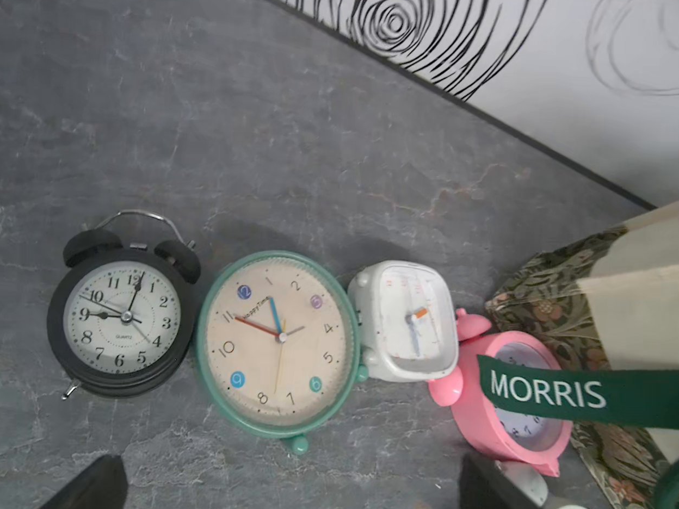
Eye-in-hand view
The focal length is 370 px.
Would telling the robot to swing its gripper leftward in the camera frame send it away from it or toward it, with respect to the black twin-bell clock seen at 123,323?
toward it
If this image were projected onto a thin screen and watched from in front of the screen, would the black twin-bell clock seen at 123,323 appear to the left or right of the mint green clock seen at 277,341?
left
